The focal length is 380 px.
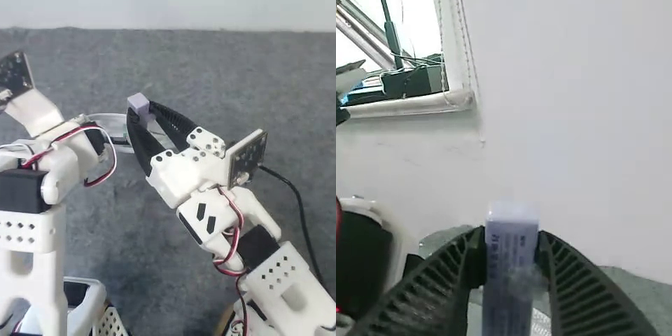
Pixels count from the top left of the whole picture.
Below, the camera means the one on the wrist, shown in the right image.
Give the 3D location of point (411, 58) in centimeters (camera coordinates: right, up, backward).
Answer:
(-20.1, 24.1, -85.5)

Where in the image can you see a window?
[358,33]

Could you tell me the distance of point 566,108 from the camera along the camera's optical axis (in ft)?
1.75

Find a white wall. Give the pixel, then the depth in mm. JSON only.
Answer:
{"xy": [637, 84], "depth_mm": 449}

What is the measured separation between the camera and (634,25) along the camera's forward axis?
43.1 cm

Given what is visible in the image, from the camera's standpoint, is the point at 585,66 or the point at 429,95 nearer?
the point at 585,66

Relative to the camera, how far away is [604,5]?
0.45 m

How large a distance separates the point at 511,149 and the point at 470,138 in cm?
9.9

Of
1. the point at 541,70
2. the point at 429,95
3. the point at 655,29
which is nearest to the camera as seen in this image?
the point at 655,29

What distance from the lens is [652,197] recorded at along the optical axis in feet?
1.57

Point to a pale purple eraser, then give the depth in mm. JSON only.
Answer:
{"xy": [508, 297], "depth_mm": 130}

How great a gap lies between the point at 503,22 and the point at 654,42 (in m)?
0.23

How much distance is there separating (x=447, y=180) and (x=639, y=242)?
1.368 ft

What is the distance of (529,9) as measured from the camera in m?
0.52

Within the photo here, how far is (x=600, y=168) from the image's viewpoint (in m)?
0.52

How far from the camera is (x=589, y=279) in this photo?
0.328 feet

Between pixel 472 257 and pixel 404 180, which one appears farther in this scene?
pixel 404 180

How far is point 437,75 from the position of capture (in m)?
0.70

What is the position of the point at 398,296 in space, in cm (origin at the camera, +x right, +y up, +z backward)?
(-2.5, -3.0, -9.4)
